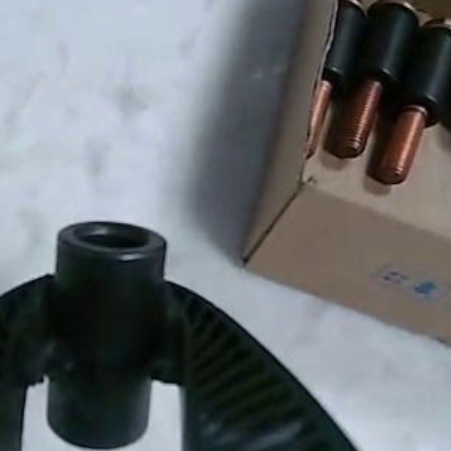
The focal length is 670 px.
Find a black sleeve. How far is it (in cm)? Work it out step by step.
Position in the image: (105, 357)
Edge pixels: (113, 222), (113, 448)
Size in pixels = 448 - 222 = 226 px
True size ≈ 4.3 cm
Depth = focal length × true size / size in pixels = 670 × 4.3 / 226 = 12.7 cm
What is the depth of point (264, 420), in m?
0.09
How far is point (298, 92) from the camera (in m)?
0.22
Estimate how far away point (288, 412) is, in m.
0.10
